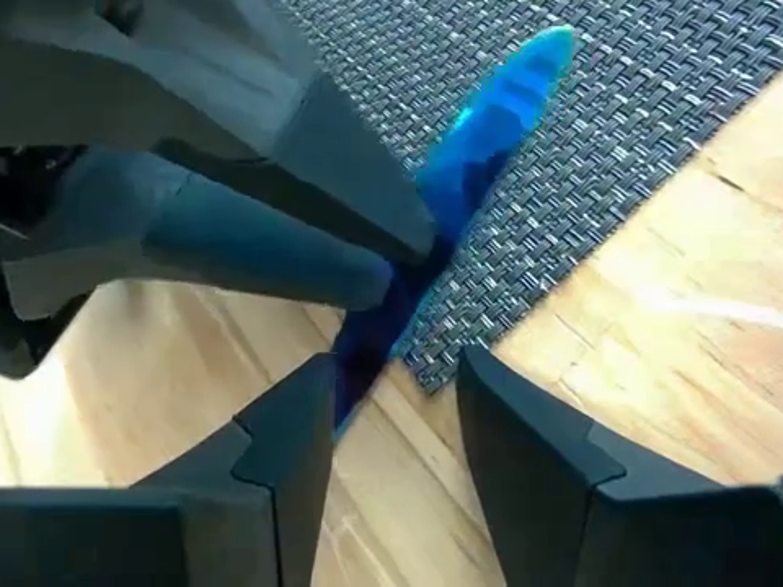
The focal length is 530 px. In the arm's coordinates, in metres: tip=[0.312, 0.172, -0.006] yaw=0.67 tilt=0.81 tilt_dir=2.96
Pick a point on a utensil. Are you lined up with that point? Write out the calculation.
Utensil: at (362, 367)
Spot straight below the gripper: (429, 386)
Offset right in the image ≈ -0.017 m
Offset up in the image ≈ 0.004 m
Image right, in the arm's axes = (cos(yaw), sin(yaw)) = (cos(0.67), sin(0.67)) = (0.784, 0.621)
Image up, in the arm's axes = (-sin(yaw), cos(yaw)) = (-0.621, 0.784)
Move = offset right · image right + offset up · image up = -0.017 · (0.784, 0.621) + 0.004 · (-0.621, 0.784) = (-0.016, -0.007) m
Goal = tip + move = (0.312, 0.172) + (-0.016, -0.007) = (0.296, 0.165) m
Length of the move = √((-0.016)² + (-0.007)²) = 0.017 m
Lined up (within 0.02 m)? 0.017 < 0.02, so yes
